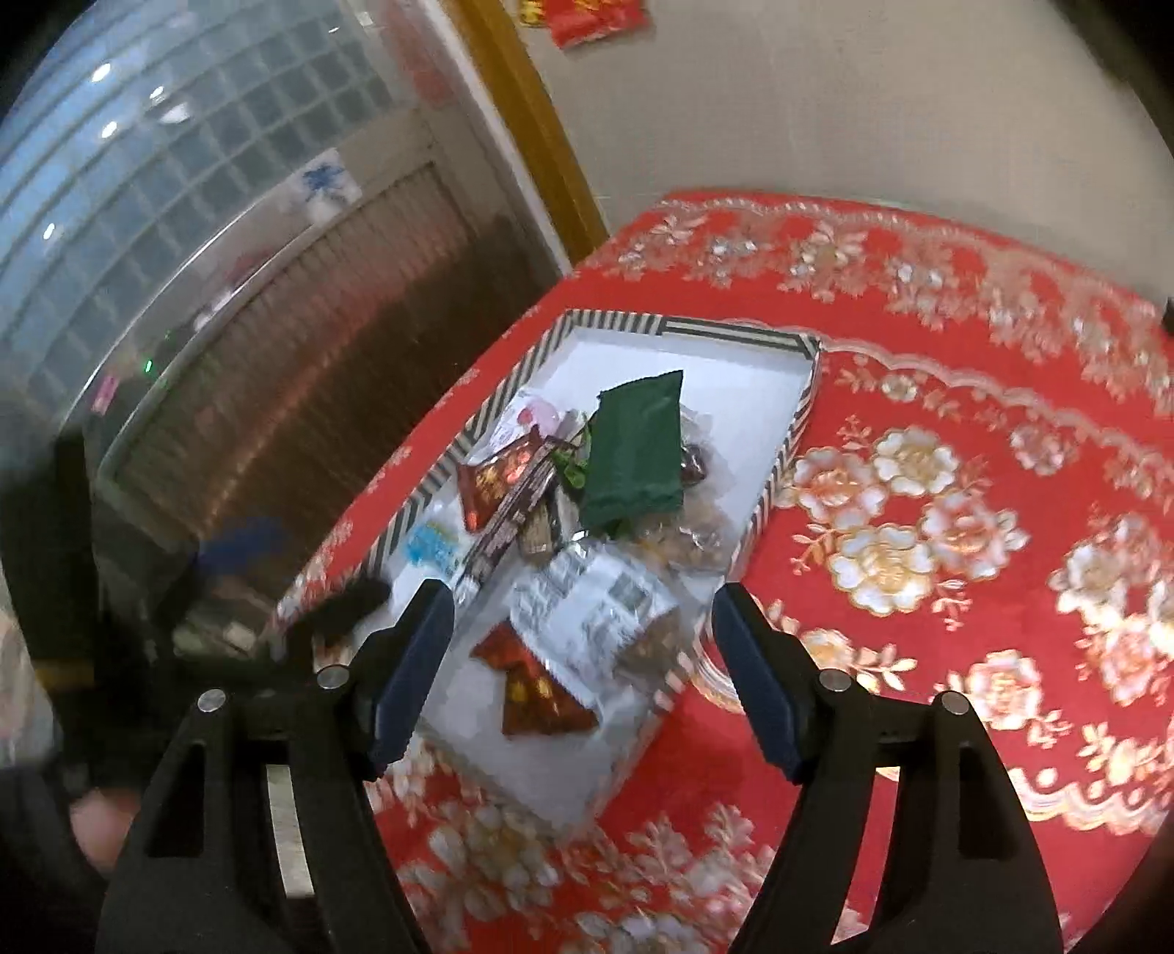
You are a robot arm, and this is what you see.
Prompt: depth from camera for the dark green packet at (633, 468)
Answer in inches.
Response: 8.7 in

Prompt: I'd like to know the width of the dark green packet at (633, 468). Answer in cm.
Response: 4.7 cm

